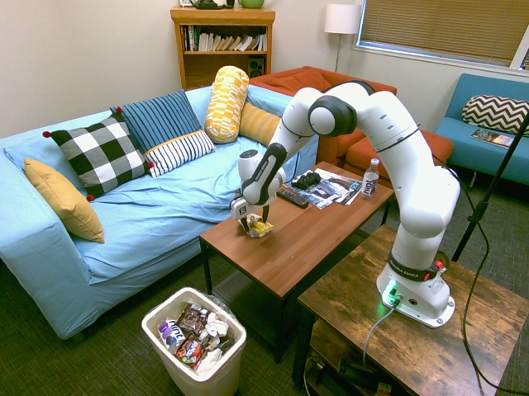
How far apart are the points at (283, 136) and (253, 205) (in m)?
0.387
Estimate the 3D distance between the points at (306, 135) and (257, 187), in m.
0.230
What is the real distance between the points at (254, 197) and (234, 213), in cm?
18.7
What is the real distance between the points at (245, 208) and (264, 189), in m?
0.227
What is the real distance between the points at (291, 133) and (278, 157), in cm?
7.8
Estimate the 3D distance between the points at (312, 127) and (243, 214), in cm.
47.5
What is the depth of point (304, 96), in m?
0.870
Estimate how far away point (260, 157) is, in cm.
113.7
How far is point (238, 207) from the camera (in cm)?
121.8
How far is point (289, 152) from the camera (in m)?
0.959
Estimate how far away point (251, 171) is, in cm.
114.5
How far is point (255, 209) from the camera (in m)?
1.281
